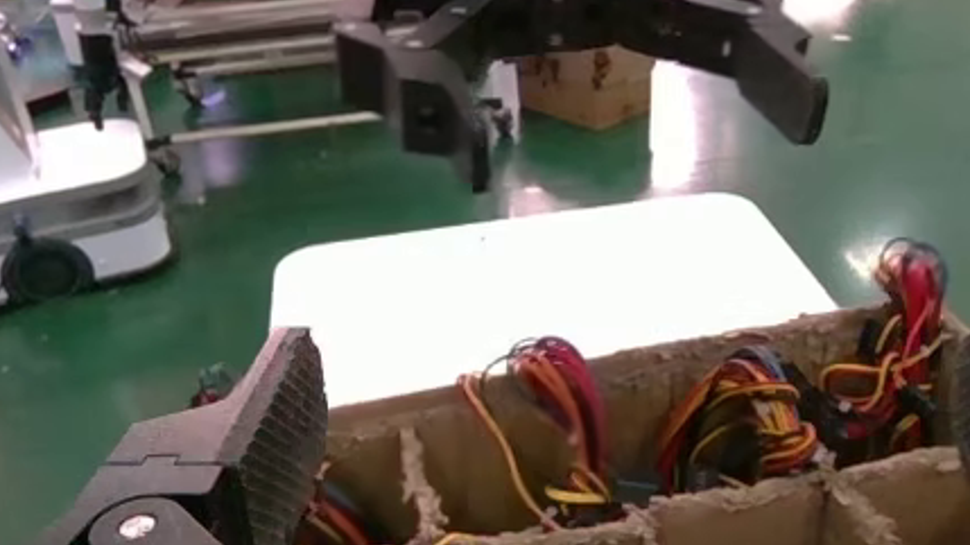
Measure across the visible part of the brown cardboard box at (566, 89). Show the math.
Actual size ~ 39.9 cm
Edge pixels: (521, 89), (650, 89)
Size in pixels = 650 - 521 = 129 px
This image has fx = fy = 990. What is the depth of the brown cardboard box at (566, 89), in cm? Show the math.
Distance from the camera = focal length * actual size / size in pixels = 990 * 39.9 / 129 = 306.2 cm
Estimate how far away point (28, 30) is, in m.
4.16
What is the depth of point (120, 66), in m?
2.11
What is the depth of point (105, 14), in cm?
209.6
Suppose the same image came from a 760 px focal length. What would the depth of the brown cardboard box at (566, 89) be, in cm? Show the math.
Distance from the camera = focal length * actual size / size in pixels = 760 * 39.9 / 129 = 235.1 cm
